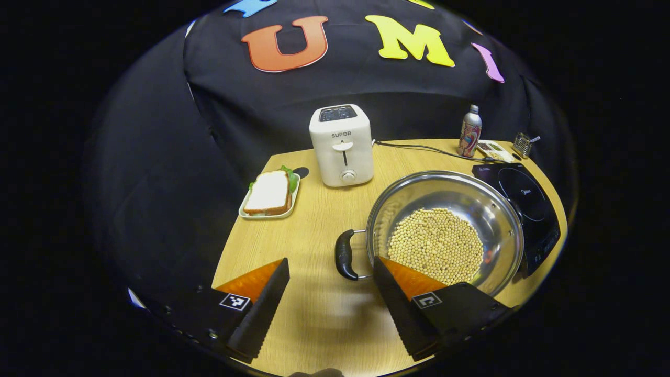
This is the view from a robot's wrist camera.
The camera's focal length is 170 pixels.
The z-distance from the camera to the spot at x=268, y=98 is 441mm.
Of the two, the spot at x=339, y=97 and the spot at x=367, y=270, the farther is the spot at x=339, y=97.
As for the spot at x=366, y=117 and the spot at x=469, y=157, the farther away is the spot at x=469, y=157.
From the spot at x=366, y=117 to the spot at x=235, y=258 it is 408mm.
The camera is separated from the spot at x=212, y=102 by 395mm.
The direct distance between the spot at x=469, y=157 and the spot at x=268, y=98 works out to 671mm.
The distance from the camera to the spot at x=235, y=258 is 260mm.
